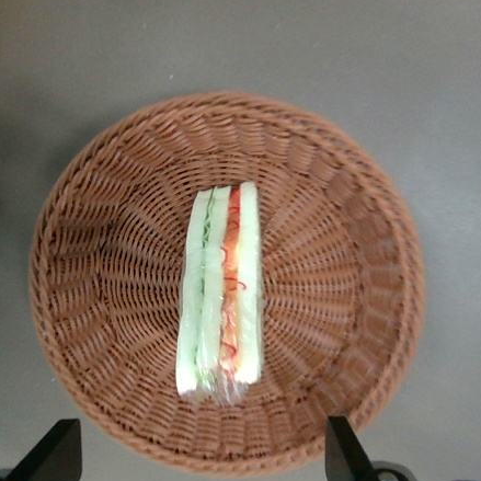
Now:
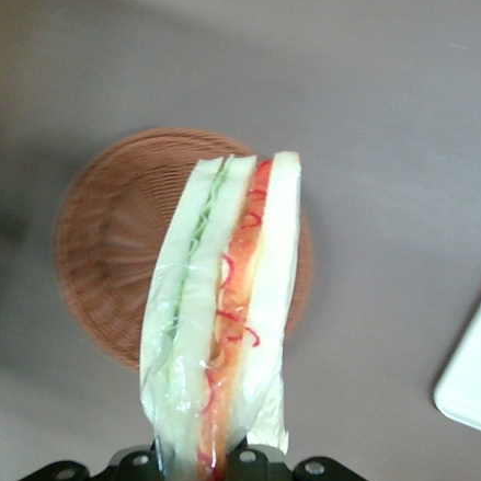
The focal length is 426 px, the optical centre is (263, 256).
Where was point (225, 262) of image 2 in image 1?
moved
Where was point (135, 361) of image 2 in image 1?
[127, 432]
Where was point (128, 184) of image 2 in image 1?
[158, 172]
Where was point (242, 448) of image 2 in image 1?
on the gripper
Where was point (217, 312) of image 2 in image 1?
moved
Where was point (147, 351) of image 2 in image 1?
moved
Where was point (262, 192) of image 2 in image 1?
moved
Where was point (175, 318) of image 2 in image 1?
moved
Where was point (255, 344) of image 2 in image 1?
moved
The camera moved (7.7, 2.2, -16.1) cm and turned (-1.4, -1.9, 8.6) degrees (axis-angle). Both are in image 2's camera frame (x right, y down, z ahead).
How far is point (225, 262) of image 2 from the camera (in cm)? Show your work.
In image 1: it moved, so can't triangulate
Depth ≈ 13.7 cm
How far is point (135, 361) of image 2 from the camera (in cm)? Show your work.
In image 1: (127, 432)
Lens distortion: small
Without the rotation = (127, 432) rotated by (1.4, 1.9, -8.6) degrees = (170, 435)
Shift in y = 435 - 361 = 74 px
Pixels from centre = 435 - 256 = 179 px
Depth = (focal length · move down - pixels from centre · move ahead) / shift = (426 · 2.2 - 179 · (-16.1)) / 74 = (937.2 - (-2881.9)) / 74 = 3819.1 / 74 = 51.6 cm
